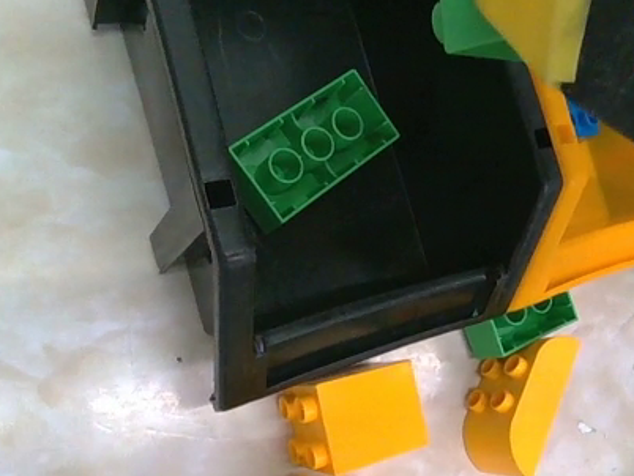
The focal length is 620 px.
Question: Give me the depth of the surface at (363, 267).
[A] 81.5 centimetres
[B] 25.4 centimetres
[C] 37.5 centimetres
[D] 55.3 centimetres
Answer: B

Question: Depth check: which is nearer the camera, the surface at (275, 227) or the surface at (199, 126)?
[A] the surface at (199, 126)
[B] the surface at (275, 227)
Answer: A

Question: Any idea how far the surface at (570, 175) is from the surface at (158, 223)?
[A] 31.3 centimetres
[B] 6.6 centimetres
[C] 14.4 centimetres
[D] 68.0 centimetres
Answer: C

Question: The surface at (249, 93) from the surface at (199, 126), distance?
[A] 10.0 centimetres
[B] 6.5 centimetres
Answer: A

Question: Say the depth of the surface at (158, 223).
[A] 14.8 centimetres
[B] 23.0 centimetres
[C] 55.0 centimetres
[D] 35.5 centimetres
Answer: B

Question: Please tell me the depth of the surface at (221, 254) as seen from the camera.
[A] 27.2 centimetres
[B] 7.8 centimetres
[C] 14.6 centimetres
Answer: C

